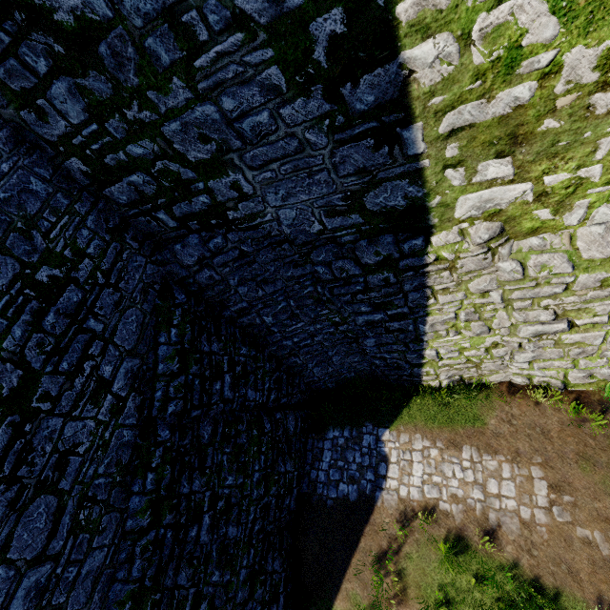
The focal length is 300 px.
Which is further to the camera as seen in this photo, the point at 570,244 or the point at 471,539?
the point at 471,539

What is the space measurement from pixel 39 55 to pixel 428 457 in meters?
11.2

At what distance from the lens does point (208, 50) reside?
3652 millimetres

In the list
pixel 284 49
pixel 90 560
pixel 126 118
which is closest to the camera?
pixel 284 49

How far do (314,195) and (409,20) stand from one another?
8.45 feet

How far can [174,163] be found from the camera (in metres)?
5.17

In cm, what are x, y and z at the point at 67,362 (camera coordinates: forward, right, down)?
(546, -426, 103)

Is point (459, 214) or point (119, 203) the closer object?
point (459, 214)

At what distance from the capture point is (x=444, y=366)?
28.2 feet

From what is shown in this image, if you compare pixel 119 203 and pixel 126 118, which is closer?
pixel 126 118

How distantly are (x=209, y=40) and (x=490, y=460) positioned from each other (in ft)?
33.7

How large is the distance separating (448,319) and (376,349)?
226cm

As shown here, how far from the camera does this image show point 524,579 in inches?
265

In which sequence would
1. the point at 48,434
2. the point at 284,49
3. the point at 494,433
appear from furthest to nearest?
the point at 494,433 > the point at 48,434 > the point at 284,49

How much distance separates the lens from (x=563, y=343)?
22.7ft

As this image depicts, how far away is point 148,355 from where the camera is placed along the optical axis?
686 cm

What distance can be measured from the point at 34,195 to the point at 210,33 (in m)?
4.17

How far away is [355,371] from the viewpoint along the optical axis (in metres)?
10.0

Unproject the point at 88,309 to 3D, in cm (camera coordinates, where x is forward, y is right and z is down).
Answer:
(584, -415, 8)

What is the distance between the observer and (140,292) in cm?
683

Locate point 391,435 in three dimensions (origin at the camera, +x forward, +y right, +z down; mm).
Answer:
(9266, 2620, 3952)

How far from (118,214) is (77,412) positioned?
13.2ft

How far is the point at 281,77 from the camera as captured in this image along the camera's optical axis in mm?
3781
